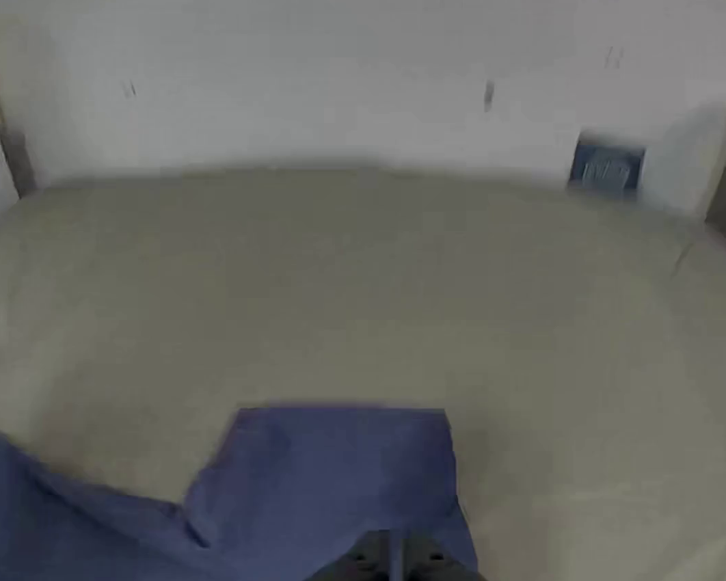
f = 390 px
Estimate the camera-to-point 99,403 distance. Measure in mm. about 324 millimetres
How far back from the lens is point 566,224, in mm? about 613 millimetres
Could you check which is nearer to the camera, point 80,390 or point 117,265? point 80,390
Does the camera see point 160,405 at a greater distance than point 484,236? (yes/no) no
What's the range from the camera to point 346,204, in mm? about 673 millimetres
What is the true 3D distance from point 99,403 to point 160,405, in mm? about 78 millimetres
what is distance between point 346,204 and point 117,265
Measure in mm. about 392 millimetres
